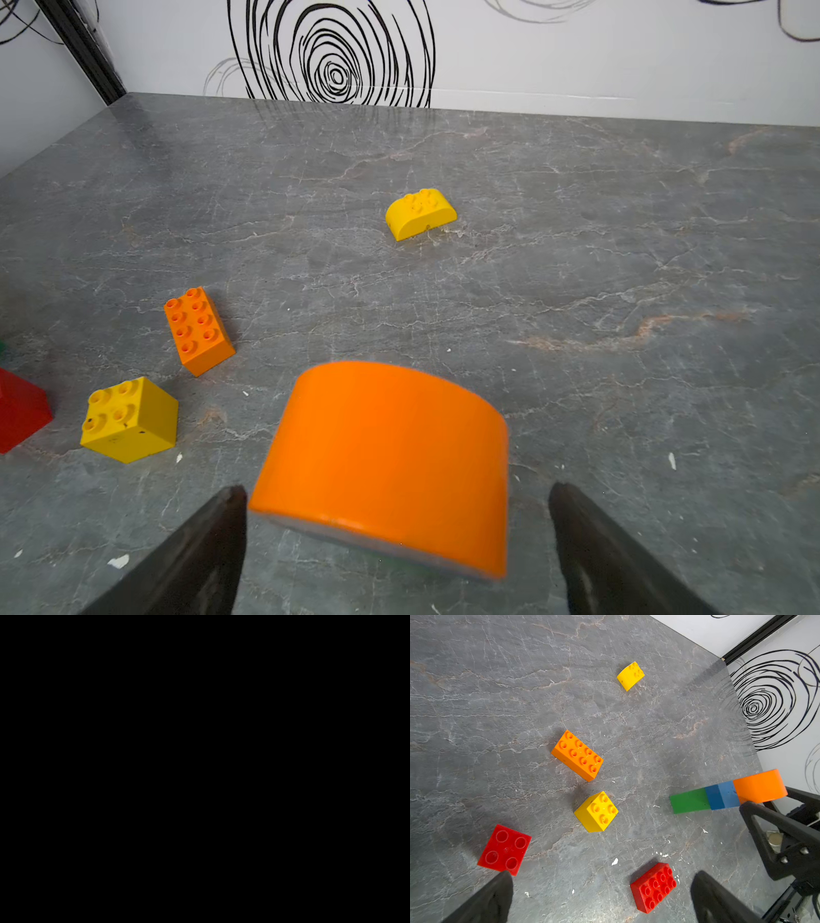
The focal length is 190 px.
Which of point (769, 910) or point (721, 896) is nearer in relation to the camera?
point (721, 896)

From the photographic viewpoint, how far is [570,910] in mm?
201

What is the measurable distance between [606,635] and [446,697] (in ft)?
0.990

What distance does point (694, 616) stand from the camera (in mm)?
575

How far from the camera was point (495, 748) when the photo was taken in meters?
0.201

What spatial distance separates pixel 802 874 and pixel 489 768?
13.30 inches

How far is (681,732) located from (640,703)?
0.403 ft

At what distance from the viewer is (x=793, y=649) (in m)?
0.633

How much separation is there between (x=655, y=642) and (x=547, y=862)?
51.0cm

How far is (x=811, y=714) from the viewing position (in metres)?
0.601

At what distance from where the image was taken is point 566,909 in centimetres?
19.9

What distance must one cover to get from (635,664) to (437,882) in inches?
15.88

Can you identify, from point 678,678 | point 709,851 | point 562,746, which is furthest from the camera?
point 678,678

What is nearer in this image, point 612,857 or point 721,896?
point 721,896

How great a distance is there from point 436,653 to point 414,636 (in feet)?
0.077

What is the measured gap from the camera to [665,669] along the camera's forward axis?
1.534 feet

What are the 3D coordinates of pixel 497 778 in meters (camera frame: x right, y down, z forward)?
(-0.128, 0.009, 0.195)

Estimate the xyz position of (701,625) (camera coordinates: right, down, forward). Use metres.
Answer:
(0.267, -0.421, 0.606)

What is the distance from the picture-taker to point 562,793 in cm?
23.2

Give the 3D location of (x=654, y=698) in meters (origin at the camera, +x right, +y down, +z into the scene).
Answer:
(0.083, -0.142, 0.408)

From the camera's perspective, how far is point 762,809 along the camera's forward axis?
0.731ft

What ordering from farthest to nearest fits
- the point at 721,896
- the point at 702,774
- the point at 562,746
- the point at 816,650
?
the point at 816,650, the point at 702,774, the point at 562,746, the point at 721,896

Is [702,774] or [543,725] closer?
[543,725]
